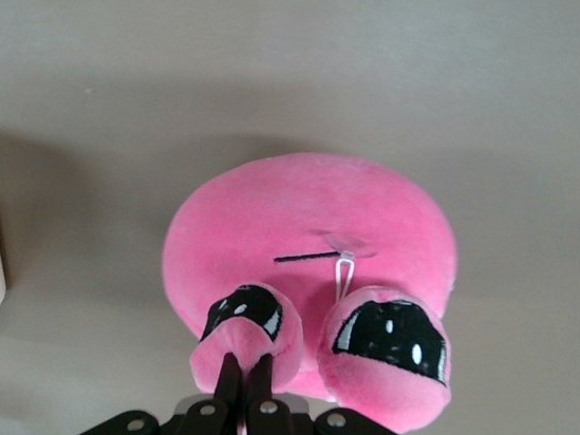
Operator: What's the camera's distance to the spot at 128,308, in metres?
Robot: I'd say 0.527 m.
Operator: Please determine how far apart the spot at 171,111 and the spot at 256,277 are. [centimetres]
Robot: Somewhere around 28.6 cm.
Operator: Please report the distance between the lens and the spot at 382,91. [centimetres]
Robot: It's 40.8 cm away.
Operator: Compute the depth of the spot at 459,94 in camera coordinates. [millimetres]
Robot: Around 403 mm.
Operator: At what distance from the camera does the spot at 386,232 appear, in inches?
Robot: 9.1 in.
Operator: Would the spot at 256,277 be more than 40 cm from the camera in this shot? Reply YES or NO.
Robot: NO
